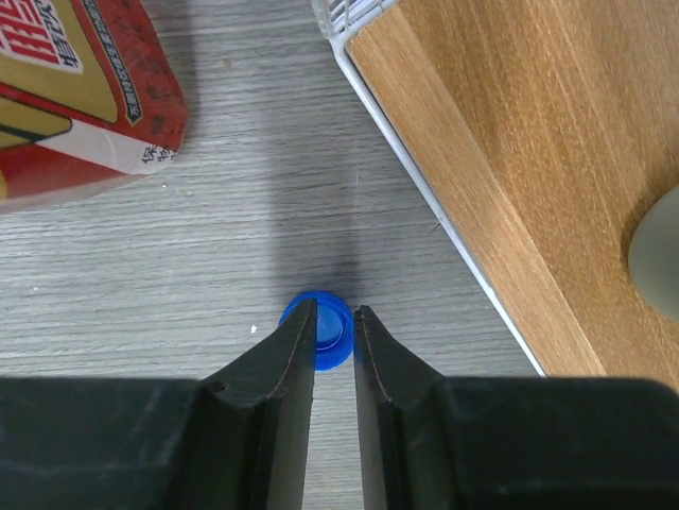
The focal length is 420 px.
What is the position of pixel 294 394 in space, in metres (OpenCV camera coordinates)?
(-0.009, 0.027, 0.081)

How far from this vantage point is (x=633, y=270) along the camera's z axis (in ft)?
0.456

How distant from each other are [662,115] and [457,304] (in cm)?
9.3

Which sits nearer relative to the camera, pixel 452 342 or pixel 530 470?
pixel 530 470

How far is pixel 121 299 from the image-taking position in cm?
17.3

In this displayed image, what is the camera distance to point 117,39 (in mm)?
110

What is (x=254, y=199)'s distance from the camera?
0.517ft

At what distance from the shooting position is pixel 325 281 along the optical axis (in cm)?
16.7

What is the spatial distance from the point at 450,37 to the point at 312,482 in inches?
7.57

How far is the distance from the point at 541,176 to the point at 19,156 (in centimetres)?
14.2

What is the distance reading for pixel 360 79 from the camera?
5.39 inches

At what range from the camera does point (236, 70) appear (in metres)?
0.143

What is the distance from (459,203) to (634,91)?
6.3cm

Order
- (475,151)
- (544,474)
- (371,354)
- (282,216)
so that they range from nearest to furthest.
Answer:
(544,474)
(371,354)
(475,151)
(282,216)

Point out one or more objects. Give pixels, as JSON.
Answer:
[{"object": "cap", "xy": [318, 332]}]

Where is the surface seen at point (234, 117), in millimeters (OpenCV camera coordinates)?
(-38, -49, 148)

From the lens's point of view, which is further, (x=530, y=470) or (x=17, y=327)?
(x=17, y=327)

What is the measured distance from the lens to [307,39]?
139 mm
